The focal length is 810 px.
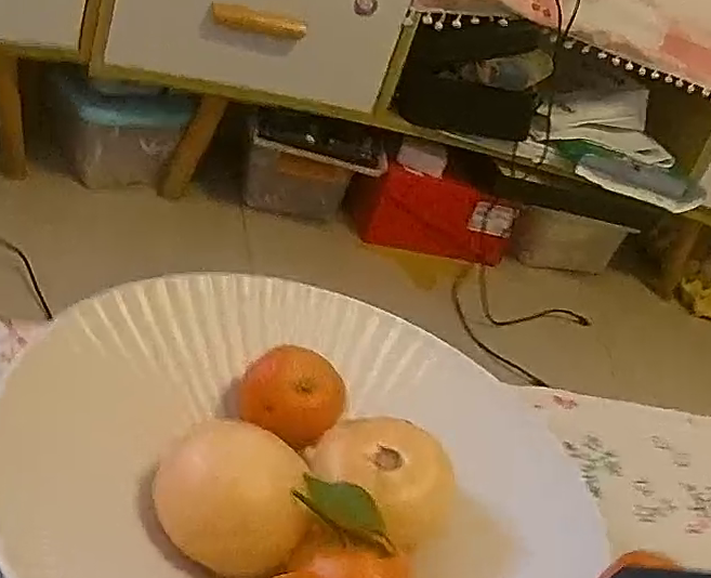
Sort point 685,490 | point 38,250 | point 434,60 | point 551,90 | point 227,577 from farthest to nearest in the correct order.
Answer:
point 551,90 → point 434,60 → point 38,250 → point 685,490 → point 227,577

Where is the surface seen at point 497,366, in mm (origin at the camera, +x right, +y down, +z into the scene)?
(182, 96, 1024)

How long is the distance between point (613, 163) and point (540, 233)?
0.180 meters

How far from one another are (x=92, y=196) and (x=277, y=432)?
87.3cm

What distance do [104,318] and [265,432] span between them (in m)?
0.077

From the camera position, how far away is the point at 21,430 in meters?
0.223

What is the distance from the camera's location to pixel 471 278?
1.200 metres

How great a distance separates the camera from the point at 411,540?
25.5 centimetres

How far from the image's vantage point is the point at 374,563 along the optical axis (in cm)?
22.4

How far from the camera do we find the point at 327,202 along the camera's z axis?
1178 millimetres

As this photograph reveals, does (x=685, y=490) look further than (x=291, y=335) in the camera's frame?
Yes

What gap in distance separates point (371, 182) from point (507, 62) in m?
0.270

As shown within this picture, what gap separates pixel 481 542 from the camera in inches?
10.81

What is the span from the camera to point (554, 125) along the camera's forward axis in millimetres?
1144

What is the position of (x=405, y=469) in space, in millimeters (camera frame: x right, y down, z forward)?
(17, 59, 261)

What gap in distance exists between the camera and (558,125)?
1.148 metres

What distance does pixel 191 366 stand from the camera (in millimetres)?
293

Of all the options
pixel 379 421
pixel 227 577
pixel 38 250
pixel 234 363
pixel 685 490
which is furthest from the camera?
pixel 38 250

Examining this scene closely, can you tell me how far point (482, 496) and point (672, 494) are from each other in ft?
0.443

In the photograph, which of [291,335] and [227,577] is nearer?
[227,577]

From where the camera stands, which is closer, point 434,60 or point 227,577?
point 227,577

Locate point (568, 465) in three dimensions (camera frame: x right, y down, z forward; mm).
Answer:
(82, 65, 296)

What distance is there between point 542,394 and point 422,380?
0.342ft
